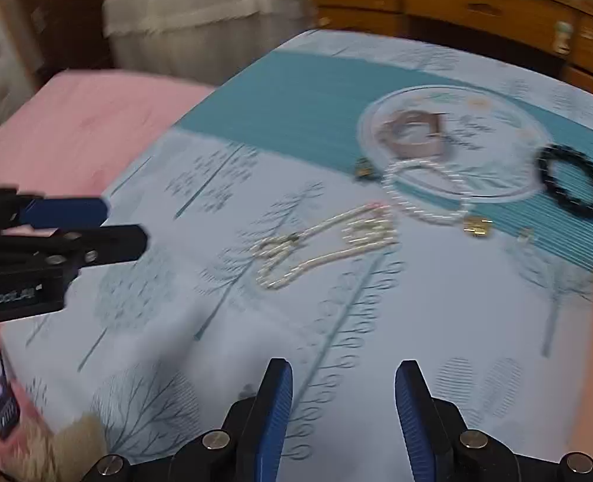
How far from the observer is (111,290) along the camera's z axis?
0.28 m

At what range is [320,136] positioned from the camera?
1.160 ft

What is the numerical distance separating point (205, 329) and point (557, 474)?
0.740ft

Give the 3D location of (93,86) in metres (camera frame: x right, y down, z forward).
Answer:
(-0.750, -0.578, 1.080)

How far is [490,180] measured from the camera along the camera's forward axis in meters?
0.28

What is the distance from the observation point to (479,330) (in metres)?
0.20

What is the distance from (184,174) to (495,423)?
0.35m

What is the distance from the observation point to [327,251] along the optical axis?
26.2 cm

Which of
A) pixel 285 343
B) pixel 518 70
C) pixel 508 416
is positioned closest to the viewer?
pixel 508 416

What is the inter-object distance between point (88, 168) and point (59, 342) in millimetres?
563

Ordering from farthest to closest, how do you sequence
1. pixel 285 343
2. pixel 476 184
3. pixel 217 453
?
pixel 476 184
pixel 285 343
pixel 217 453

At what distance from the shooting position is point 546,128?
1.042 ft

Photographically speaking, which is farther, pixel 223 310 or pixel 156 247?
pixel 156 247

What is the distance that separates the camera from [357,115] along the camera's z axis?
37.0cm

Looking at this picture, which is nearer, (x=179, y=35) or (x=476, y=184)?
(x=476, y=184)

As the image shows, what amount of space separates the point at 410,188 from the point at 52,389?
34.8 centimetres

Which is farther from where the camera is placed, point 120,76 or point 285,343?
point 120,76

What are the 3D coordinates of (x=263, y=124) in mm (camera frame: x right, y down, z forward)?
(-39, -130, 389)

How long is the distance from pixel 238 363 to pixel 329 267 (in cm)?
9.1

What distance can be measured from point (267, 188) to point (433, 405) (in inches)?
10.22

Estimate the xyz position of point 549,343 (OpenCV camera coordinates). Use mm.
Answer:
(162, 62, 183)

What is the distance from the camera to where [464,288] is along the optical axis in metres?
0.22

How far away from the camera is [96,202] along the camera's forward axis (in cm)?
20.2
